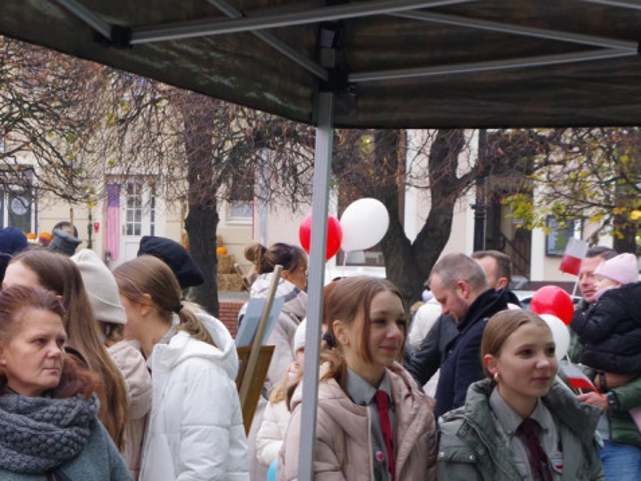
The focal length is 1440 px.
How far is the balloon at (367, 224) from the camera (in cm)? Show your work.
Endpoints: (364, 197), (364, 250)
Actual size ≈ 24.5 cm
Size in pixels = 250 − 197 = 53 px
Depth = focal length × actual size ÷ size in pixels = 1440 × 24.5 ÷ 53 = 665.7 cm
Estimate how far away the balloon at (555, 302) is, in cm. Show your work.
Endpoints: (531, 298), (574, 312)
Actual size ≈ 25.6 cm
Size in pixels = √((574 − 531)² + (312 − 298)²) = 45 px
Depth = focal length × actual size ÷ size in pixels = 1440 × 25.6 ÷ 45 = 819.2 cm
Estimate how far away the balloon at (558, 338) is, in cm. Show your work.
Endpoints: (548, 313), (565, 358)
Actual size ≈ 23.9 cm
Size in pixels = √((565 − 548)² + (358 − 313)²) = 48 px
Depth = focal length × actual size ÷ size in pixels = 1440 × 23.9 ÷ 48 = 717.0 cm
